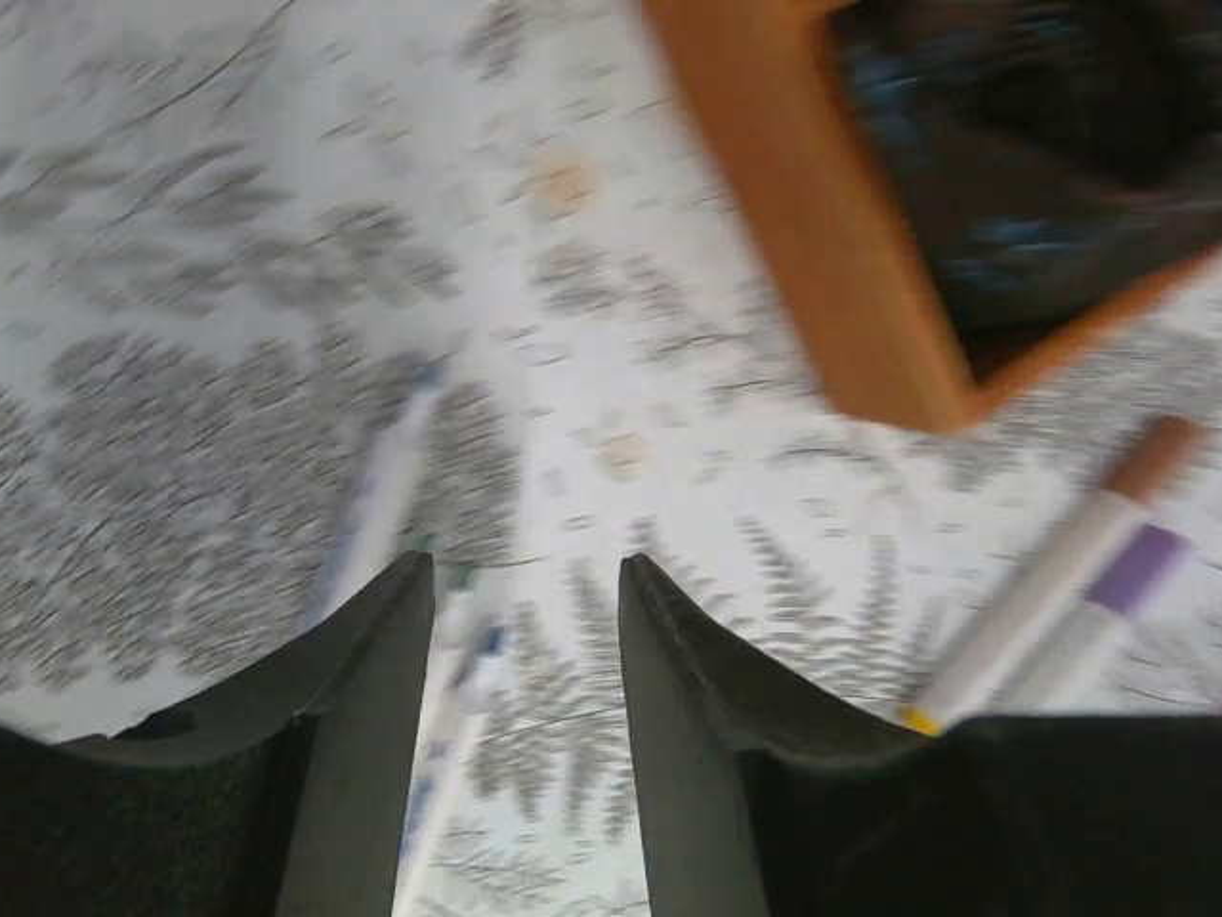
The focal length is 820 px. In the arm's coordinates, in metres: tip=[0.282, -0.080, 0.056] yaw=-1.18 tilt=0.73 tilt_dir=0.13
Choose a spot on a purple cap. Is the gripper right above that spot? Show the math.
Purple cap: at (1156, 549)
Where the gripper would land: (477, 508)
Gap right in the picture ≈ 0.203 m
Gap up in the picture ≈ -0.021 m
Picture right, in the arm's axes = (cos(yaw), sin(yaw)) = (cos(-1.18), sin(-1.18)) = (0.381, -0.925)
Picture up, in the arm's axes = (-sin(yaw), cos(yaw)) = (0.925, 0.381)
Move = gap right × picture right + gap up × picture up = 0.203 × (0.381, -0.925) + (-0.021) × (0.925, 0.381) = (0.058, -0.196) m
Target = tip + move = (0.282, -0.080) + (0.058, -0.196) = (0.340, -0.276) m
Length of the move = √(0.058² + (-0.196)²) = 0.204 m
Lined up (within 0.02 m)? 0.204 ≥ 0.02, so no
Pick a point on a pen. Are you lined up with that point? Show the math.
Pen: at (1009, 629)
Where the gripper would land: (477, 508)
Gap right in the picture ≈ 0.155 m
Gap up in the picture ≈ -0.042 m
Picture right, in the arm's axes = (cos(yaw), sin(yaw)) = (cos(-1.18), sin(-1.18)) = (0.381, -0.925)
Picture up, in the arm's axes = (-sin(yaw), cos(yaw)) = (0.925, 0.381)
Move = gap right × picture right + gap up × picture up = 0.155 × (0.381, -0.925) + (-0.042) × (0.925, 0.381) = (0.020, -0.159) m
Target = tip + move = (0.282, -0.080) + (0.020, -0.159) = (0.302, -0.239) m
Length of the move = √(0.020² + (-0.159)²) = 0.160 m
Lined up (within 0.02 m)? 0.160 ≥ 0.02, so no
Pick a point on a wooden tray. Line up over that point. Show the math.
Wooden tray: at (907, 377)
Where the gripper would land: (477, 508)
Gap right in the picture ≈ 0.085 m
Gap up in the picture ≈ 0.034 m
Picture right, in the arm's axes = (cos(yaw), sin(yaw)) = (cos(-1.18), sin(-1.18)) = (0.381, -0.925)
Picture up, in the arm's axes = (-sin(yaw), cos(yaw)) = (0.925, 0.381)
Move = gap right × picture right + gap up × picture up = 0.085 × (0.381, -0.925) + 0.034 × (0.925, 0.381) = (0.064, -0.066) m
Target = tip + move = (0.282, -0.080) + (0.064, -0.066) = (0.346, -0.146) m
Length of the move = √(0.064² + (-0.066)²) = 0.092 m
Lined up already (within 0.02 m)? 0.092 ≥ 0.02, so no
